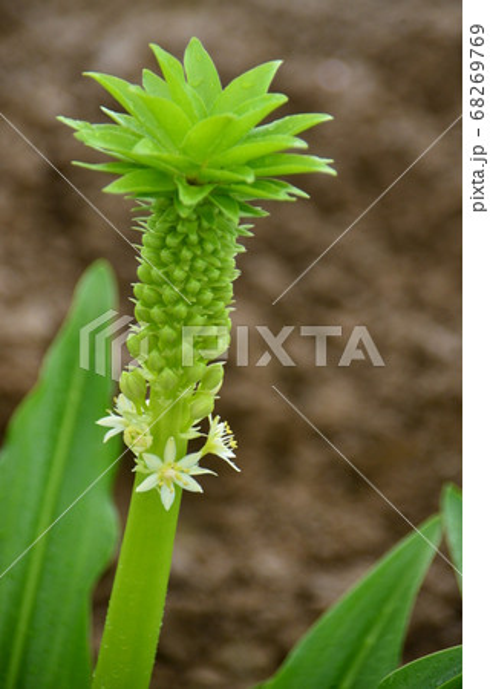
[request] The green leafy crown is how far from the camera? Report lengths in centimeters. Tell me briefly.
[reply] It's roughly 34.4 centimeters from the lens.
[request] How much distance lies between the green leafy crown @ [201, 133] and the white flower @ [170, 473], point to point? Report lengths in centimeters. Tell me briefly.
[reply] About 10.2 centimeters.
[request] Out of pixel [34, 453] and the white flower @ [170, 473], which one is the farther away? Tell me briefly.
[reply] Pixel [34, 453] sits farther back.
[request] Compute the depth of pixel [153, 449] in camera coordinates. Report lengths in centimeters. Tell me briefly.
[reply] 38.2 centimeters.
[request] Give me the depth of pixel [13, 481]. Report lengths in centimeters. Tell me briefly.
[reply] About 47.2 centimeters from the camera.
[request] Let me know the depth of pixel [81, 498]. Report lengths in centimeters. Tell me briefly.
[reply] Looks like 46.6 centimeters.
